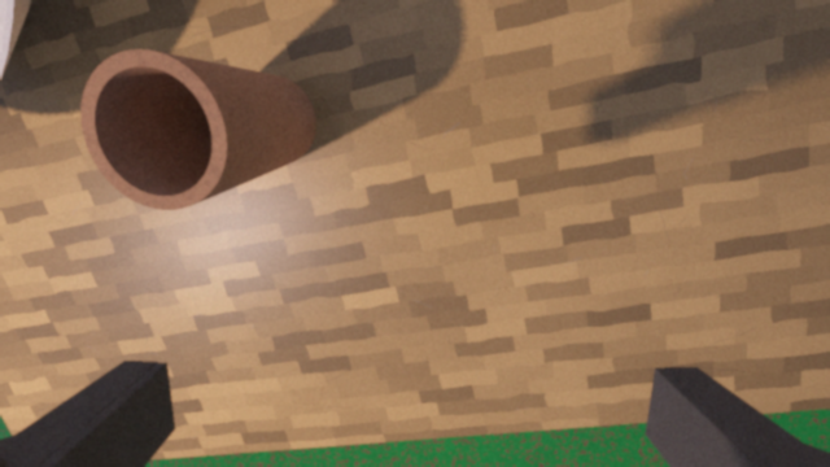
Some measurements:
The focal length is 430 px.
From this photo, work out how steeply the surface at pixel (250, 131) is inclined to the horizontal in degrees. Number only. 88
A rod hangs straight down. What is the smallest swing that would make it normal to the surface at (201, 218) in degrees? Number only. 0
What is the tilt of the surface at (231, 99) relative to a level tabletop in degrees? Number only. 89
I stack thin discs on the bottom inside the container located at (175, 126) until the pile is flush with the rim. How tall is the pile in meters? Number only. 0.07
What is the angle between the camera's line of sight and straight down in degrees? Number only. 19
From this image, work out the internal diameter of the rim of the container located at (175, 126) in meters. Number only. 0.03
